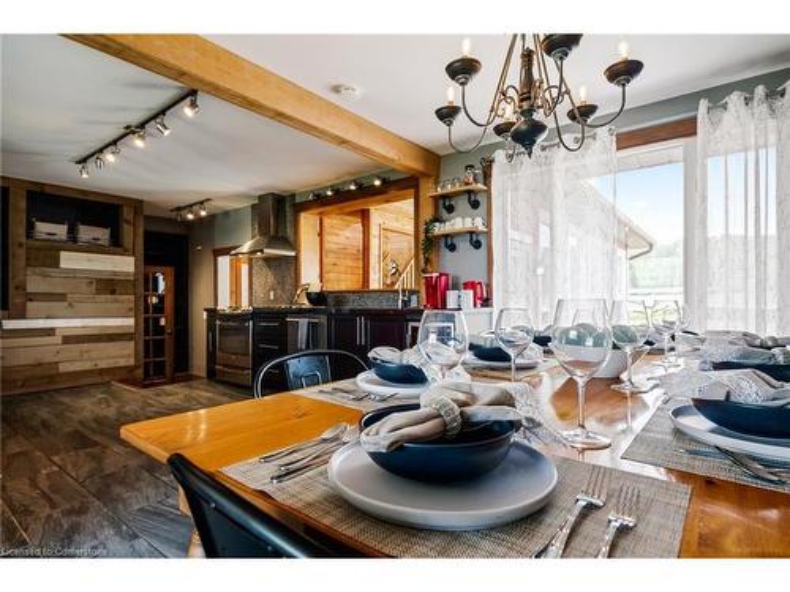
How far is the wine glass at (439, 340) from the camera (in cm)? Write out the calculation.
Opposite edges: (442, 309), (442, 379)
Real size ≈ 14.8 cm
Apparent size = 379 - 309 = 70 px
Focal length ≈ 420 px
Distance from the camera = focal length * real size / apparent size = 420 * 14.8 / 70 = 88.8 cm
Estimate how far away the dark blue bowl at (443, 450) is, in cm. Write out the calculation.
Opposite edges: (359, 423), (508, 451)
Real size ≈ 17.9 cm
Apparent size = sqrt((508 - 359)^2 + (451 - 423)^2) = 152 px
Distance from the camera = focal length * real size / apparent size = 420 * 17.9 / 152 = 49.5 cm
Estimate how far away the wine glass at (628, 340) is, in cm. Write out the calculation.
Opposite edges: (629, 299), (629, 393)
Real size ≈ 24.6 cm
Apparent size = 393 - 299 = 94 px
Distance from the camera = focal length * real size / apparent size = 420 * 24.6 / 94 = 109.9 cm
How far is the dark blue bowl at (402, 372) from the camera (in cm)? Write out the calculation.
Opposite edges: (372, 370), (426, 376)
Real size ≈ 13.9 cm
Apparent size = sqrt((426 - 372)^2 + (376 - 370)^2) = 54 px
Distance from the camera = focal length * real size / apparent size = 420 * 13.9 / 54 = 108.1 cm
